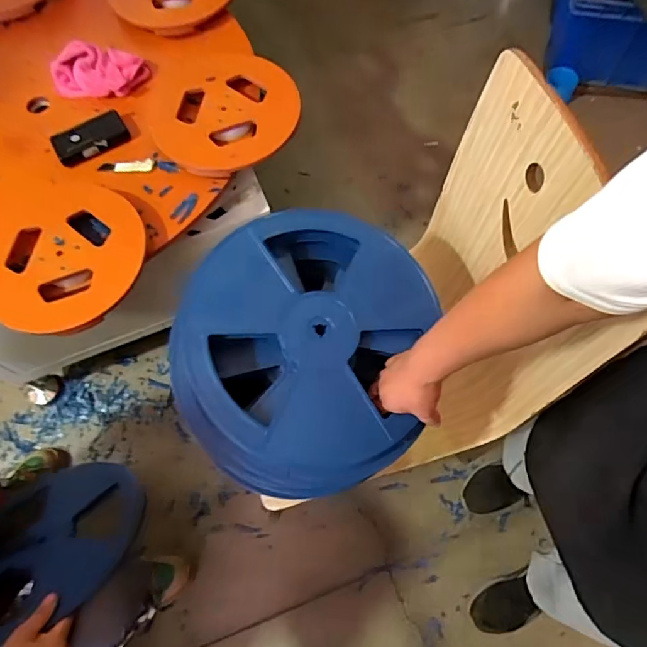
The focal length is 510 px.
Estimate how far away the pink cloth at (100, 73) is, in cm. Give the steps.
Endpoints: (50, 69), (150, 70)
Actual span ≈ 19.8 cm
Span in pixels = sqrt((150 - 50)^2 + (70 - 69)^2) = 100 px
Depth = focal length * actual span / span in pixels = 510 * 19.8 / 100 = 101.0 cm
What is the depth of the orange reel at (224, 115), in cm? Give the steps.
Endpoints: (147, 112), (301, 112)
Actual span ≈ 29.3 cm
Span in pixels = 301 - 147 = 154 px
Depth = focal length * actual span / span in pixels = 510 * 29.3 / 154 = 97.0 cm
